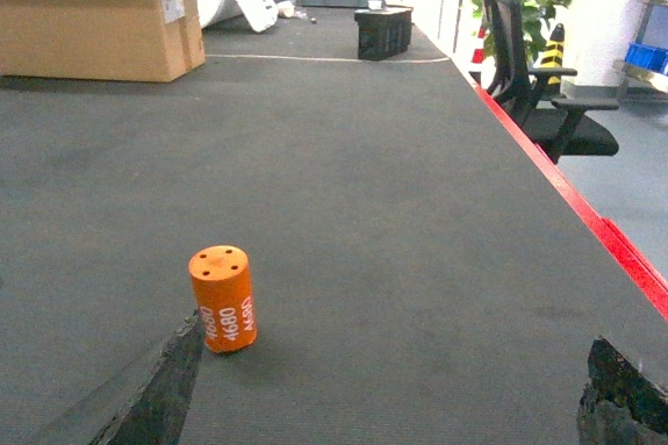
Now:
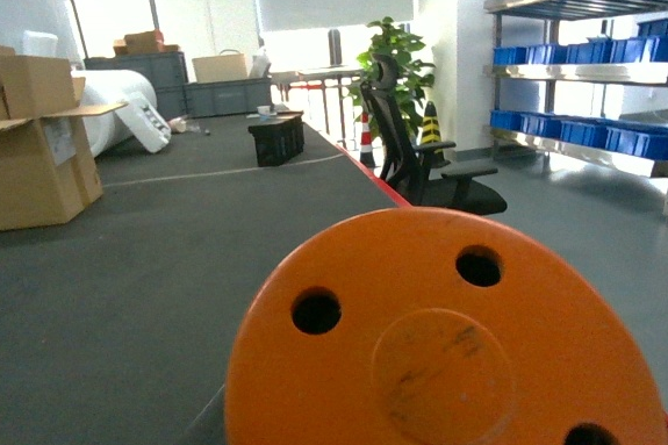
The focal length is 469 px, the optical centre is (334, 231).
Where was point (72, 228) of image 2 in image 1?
[173, 87]
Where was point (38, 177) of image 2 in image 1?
[149, 32]
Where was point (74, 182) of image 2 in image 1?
[180, 44]
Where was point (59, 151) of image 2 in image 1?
[170, 9]
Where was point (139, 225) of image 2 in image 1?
[234, 94]
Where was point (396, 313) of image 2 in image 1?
moved
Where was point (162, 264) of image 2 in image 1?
[248, 130]
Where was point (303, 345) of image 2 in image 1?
moved
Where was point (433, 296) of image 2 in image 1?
moved
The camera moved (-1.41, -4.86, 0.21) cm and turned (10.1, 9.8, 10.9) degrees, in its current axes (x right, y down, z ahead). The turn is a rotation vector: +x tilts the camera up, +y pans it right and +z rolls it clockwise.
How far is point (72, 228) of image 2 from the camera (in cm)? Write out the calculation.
In image 1: (173, 87)
Lens distortion: small
Corrected for the turn = (173, 87) rotated by (-10.1, -9.8, -10.9) degrees = (66, 207)
Disparity in y = 207 - 228 = -21 px
Pixels from centre = 207 - 231 = -24 px
Depth = (focal length * move down - pixels from centre * move ahead) / disparity = (469 * (-4.86) - (-24) * 0.21) / (-21) = (-2279.34 - (-5.04)) / (-21) = -2274.3 / (-21) = 108.3 cm
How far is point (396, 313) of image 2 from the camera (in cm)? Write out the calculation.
In image 1: it moved, so can't triangulate
Depth by eye ≈ 7.3 cm
